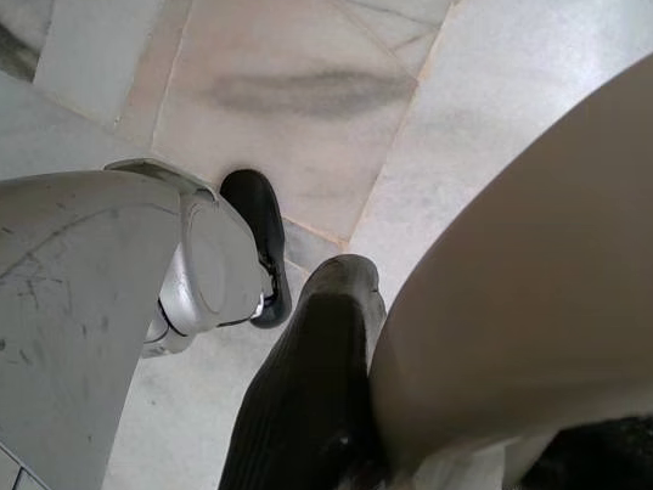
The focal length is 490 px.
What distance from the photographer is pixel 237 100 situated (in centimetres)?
61.3

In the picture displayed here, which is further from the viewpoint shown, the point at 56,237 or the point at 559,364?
the point at 56,237

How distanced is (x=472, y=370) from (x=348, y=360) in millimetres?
17

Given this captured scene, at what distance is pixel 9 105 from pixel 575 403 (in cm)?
72.4

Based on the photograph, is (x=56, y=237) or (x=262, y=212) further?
(x=262, y=212)

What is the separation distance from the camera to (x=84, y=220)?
156mm

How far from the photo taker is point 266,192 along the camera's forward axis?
619 millimetres

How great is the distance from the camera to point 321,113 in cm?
61.3

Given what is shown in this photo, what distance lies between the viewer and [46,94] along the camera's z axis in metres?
0.616

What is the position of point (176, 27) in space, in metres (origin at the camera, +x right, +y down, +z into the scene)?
(-0.180, -0.263, 0.596)

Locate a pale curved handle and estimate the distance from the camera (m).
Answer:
(567, 277), 0.060 m

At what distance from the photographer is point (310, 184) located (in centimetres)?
63.0

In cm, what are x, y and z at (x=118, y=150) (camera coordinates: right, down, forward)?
(-26.1, -12.0, 62.9)

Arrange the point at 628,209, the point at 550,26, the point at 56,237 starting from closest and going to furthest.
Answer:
the point at 628,209
the point at 56,237
the point at 550,26

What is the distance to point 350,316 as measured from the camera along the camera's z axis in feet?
0.243

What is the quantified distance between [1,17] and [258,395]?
0.714m

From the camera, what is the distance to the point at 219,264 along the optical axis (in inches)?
12.40
